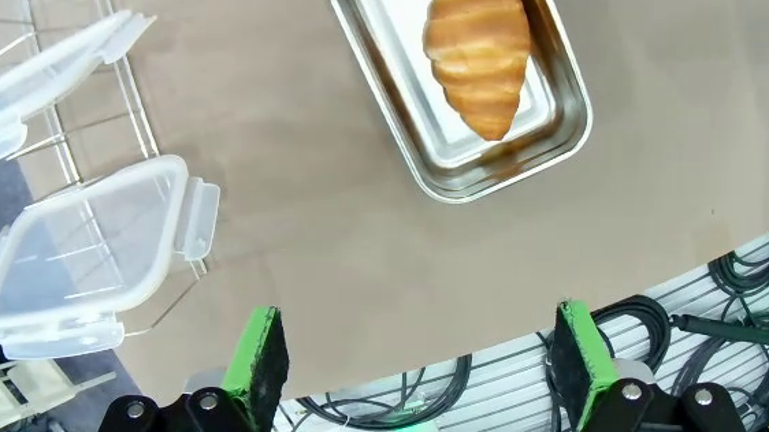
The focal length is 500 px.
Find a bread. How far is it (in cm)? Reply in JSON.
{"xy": [478, 43], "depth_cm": 31.3}
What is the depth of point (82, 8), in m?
0.341
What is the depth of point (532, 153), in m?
0.346
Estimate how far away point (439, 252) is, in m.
0.400
